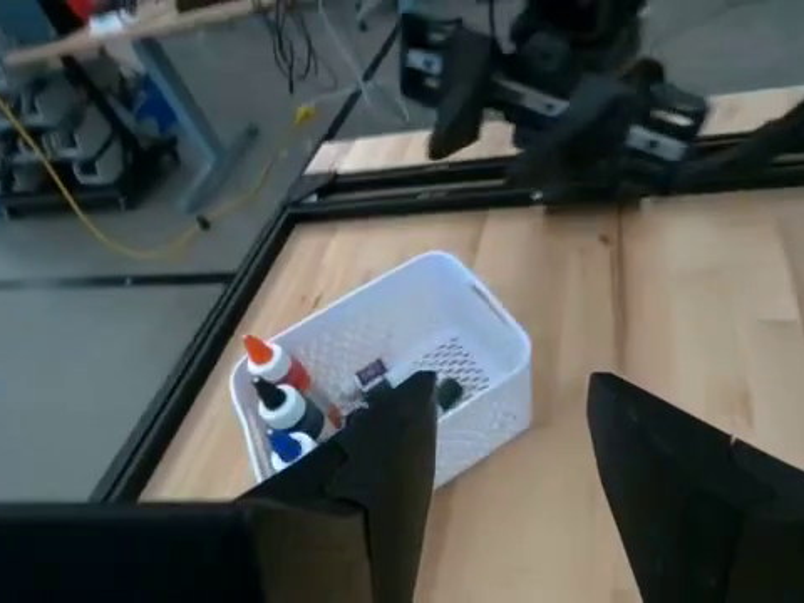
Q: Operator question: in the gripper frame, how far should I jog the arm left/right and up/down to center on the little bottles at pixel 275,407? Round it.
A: It's 13 cm left and 12 cm down in the gripper's frame.
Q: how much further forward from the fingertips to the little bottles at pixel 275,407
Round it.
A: Roughly 21 cm.
